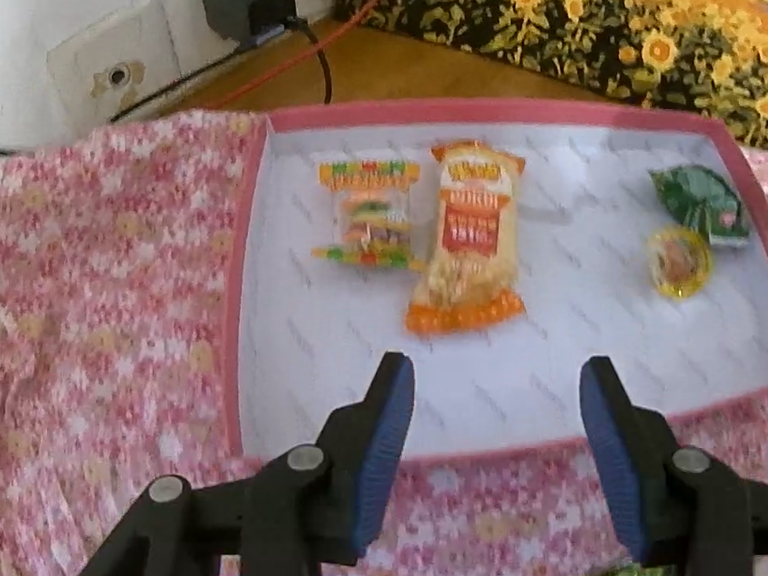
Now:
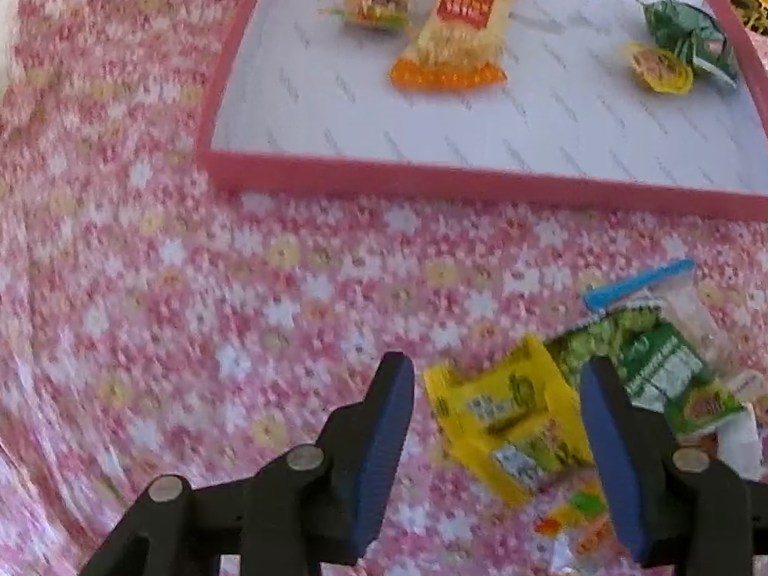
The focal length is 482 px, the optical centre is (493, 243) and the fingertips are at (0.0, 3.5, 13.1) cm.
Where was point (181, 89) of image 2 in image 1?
[187, 347]
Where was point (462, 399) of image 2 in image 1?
out of view
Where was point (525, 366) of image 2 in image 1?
out of view
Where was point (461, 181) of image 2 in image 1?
[496, 433]
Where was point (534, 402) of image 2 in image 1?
out of view
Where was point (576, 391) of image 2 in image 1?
out of view
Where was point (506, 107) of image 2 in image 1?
[527, 334]
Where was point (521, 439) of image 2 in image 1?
out of view
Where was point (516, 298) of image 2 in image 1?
[561, 536]
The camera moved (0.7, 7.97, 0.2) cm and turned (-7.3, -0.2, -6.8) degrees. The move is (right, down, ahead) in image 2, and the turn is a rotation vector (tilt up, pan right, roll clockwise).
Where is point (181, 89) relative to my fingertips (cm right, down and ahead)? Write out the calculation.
Same point in image 1: (187, 347)
Lens distortion: too large to triangulate
Depth by eye ≈ 18.8 cm
Right of the camera ≈ -15.0 cm
Down from the camera ≈ -7.4 cm
Offset = (right, down, depth) − fingertips = (-15.0, -7.4, 18.8) − (0.0, 3.5, 13.1) = (-15.0, -10.9, 5.7) cm
Would closing now pinch that exact spot? no
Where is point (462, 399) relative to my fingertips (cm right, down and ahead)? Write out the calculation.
Same point in image 1: out of view, so can't triangulate
Depth by eye ≈ 15.1 cm
Right of the camera ≈ -1.0 cm
Down from the camera ≈ 5.1 cm
Offset = (right, down, depth) − fingertips = (-1.0, 5.1, 15.1) − (0.0, 3.5, 13.1) = (-1.0, 1.6, 2.0) cm
Would closing now pinch that exact spot? no
